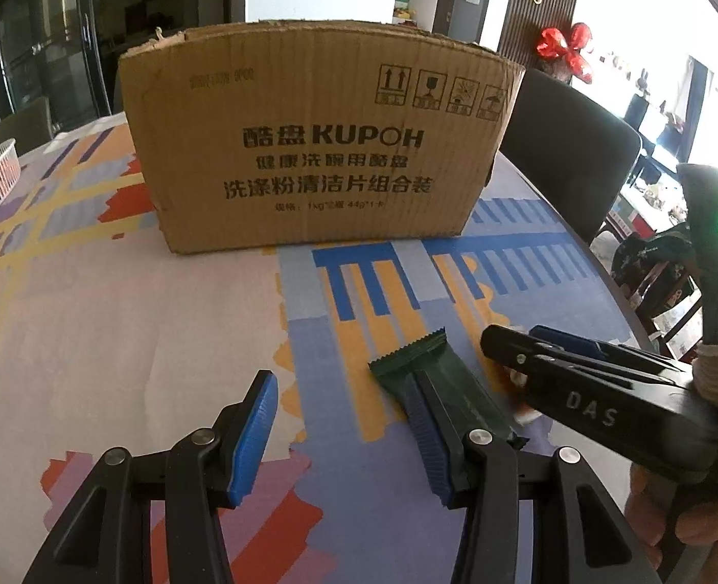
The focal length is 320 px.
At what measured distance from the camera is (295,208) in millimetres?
194

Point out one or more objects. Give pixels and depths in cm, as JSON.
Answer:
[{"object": "dark green packet", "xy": [414, 362], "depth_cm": 17.3}, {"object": "large brown cardboard box", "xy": [325, 154], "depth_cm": 16.6}]

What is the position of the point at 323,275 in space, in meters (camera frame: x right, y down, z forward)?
(-0.024, -0.011, 0.211)

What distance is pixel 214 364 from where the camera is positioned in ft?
0.533

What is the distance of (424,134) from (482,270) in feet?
0.385

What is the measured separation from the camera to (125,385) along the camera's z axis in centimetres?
14.3

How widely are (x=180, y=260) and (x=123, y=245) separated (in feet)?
0.224

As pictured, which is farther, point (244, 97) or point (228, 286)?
point (228, 286)

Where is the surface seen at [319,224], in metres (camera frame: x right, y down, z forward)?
(-0.027, -0.046, 0.210)

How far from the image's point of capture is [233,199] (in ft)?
0.578

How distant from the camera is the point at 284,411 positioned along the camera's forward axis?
15.3cm

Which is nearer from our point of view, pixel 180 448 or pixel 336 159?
pixel 180 448

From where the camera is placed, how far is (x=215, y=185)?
16.5 cm

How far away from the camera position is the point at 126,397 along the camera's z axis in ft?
0.456

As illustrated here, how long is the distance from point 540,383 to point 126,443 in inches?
7.95

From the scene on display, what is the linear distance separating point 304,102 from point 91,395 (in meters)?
0.211

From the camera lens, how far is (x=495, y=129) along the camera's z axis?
166 millimetres

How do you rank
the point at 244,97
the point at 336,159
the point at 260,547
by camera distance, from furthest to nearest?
the point at 336,159, the point at 244,97, the point at 260,547
